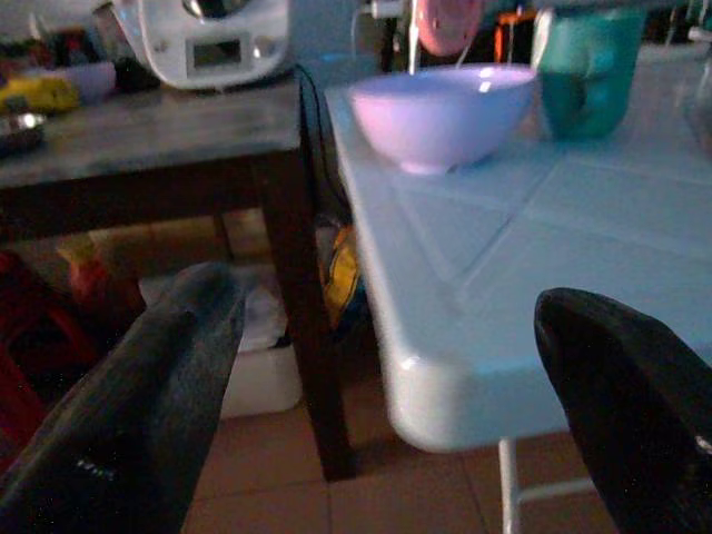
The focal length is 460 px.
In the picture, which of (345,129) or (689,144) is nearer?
(689,144)

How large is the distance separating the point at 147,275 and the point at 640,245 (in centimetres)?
109.5

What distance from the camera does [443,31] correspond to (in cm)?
73.1

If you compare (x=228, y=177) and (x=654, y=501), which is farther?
(x=228, y=177)

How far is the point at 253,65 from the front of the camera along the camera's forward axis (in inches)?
32.38

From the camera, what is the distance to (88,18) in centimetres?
100.3

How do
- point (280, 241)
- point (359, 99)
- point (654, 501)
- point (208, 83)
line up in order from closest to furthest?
point (654, 501) < point (359, 99) < point (280, 241) < point (208, 83)

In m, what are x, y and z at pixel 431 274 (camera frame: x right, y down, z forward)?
(0.037, 0.004, 0.226)

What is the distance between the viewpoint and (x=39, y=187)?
519mm

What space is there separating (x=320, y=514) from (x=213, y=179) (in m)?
0.671

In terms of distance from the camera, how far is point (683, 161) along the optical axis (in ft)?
1.061

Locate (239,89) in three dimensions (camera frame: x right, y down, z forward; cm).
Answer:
(-21.9, -33.2, 84.1)

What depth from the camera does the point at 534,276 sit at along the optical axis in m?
0.213

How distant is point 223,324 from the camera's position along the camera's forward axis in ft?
0.285

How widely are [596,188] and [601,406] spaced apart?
0.258 metres

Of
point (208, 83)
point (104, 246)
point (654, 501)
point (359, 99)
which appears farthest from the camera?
point (104, 246)

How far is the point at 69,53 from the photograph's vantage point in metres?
0.980

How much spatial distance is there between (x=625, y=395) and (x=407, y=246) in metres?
0.186

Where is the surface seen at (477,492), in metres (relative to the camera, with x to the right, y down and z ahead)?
(0.236, 0.438, 0.870)

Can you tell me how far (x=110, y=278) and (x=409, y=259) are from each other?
43.07 inches

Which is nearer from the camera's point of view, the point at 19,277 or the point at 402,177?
the point at 402,177

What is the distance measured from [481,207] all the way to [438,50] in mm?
563

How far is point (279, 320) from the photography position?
0.947m
